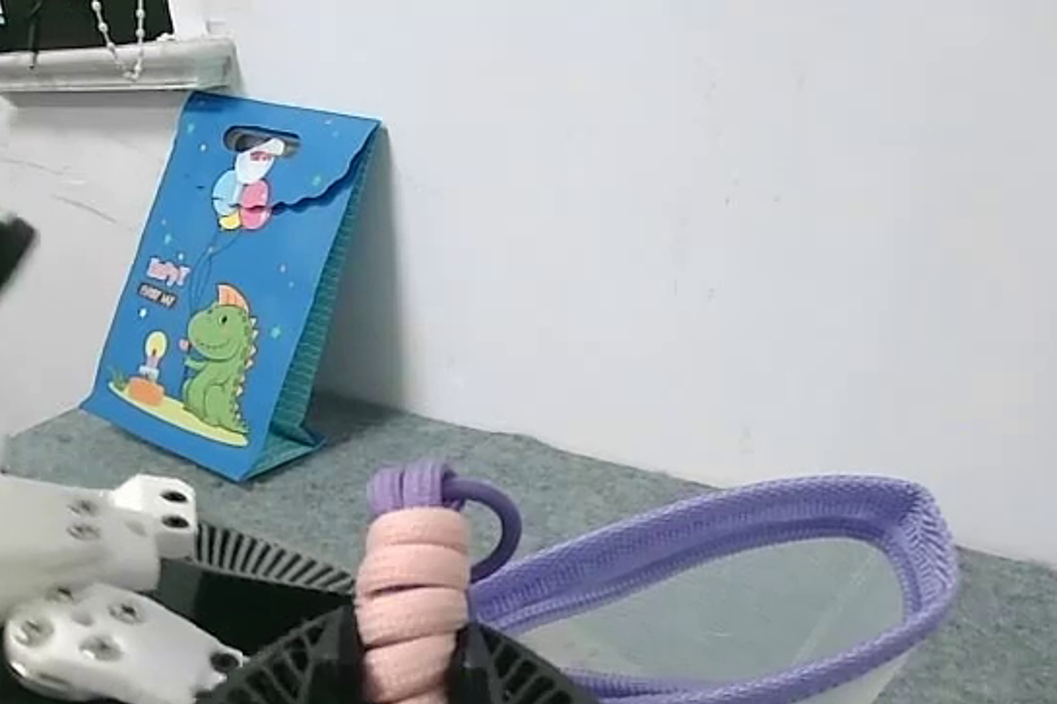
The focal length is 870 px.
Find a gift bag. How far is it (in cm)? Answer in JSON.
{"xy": [214, 348], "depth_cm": 64.1}
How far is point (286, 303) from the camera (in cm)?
61.2
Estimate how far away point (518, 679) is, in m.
0.115
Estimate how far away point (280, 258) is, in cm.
61.8
